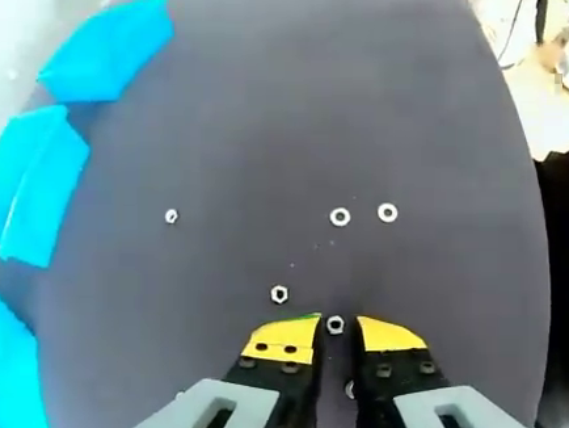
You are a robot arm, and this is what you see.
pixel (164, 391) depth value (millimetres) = 127
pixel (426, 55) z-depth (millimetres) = 194
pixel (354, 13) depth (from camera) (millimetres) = 230
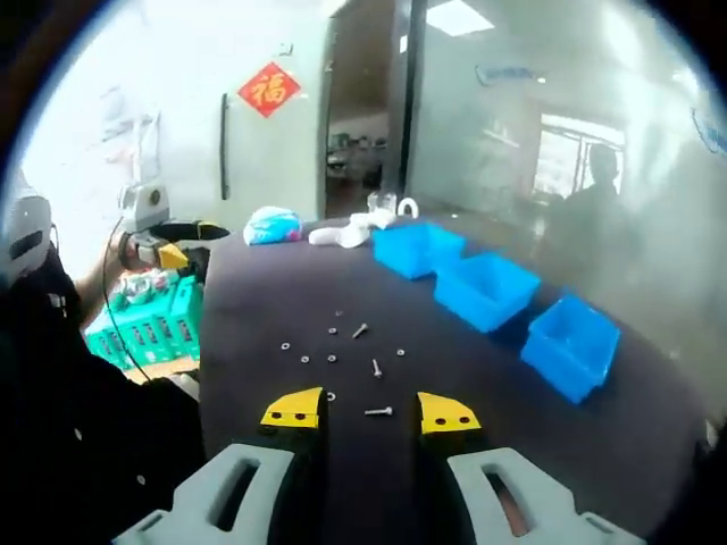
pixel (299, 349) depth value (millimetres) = 260
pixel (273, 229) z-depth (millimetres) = 524
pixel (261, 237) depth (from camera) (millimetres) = 520
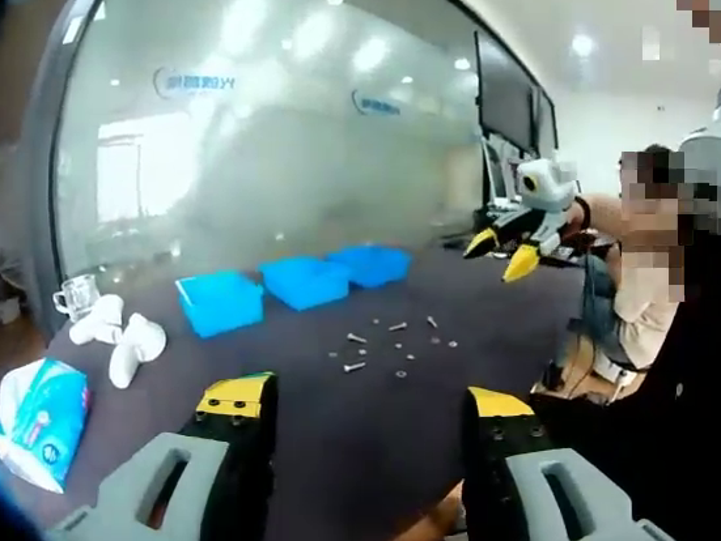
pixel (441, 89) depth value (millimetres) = 1097
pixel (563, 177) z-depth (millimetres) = 276
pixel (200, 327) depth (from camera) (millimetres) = 340
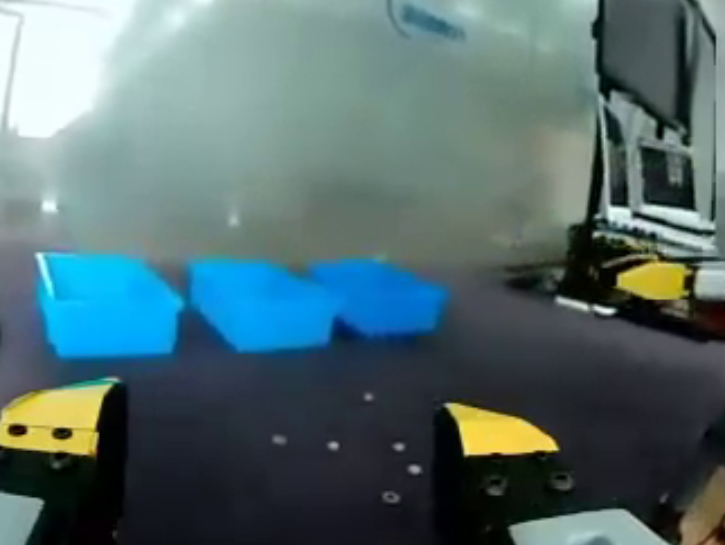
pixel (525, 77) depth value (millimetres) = 1165
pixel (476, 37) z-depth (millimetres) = 1022
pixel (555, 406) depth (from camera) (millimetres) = 411
